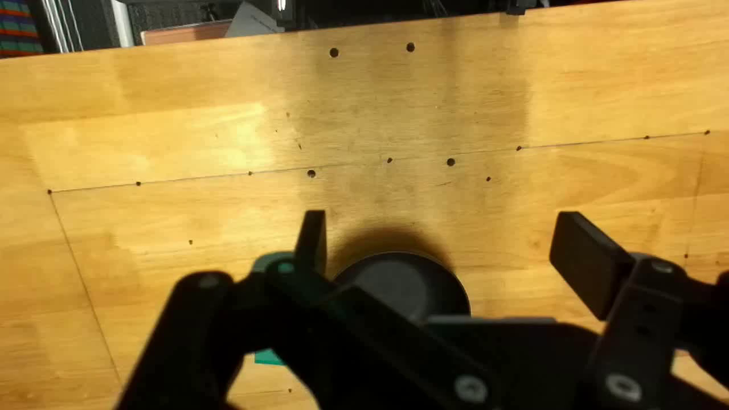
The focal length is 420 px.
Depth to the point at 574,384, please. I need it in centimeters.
Around 7.6 cm.
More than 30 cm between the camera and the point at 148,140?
Yes
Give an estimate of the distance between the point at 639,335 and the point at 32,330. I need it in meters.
Approximately 0.675 m.
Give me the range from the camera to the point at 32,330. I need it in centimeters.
It's roughly 53.6 cm from the lens.
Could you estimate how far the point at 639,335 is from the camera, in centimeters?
Somewhere near 8.2 cm.
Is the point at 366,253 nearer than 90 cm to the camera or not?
Yes
